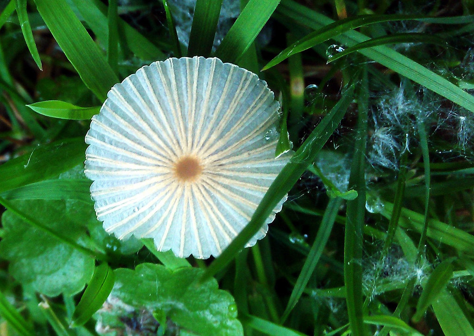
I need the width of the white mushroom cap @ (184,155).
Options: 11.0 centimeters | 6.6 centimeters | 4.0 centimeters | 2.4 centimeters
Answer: 2.4 centimeters
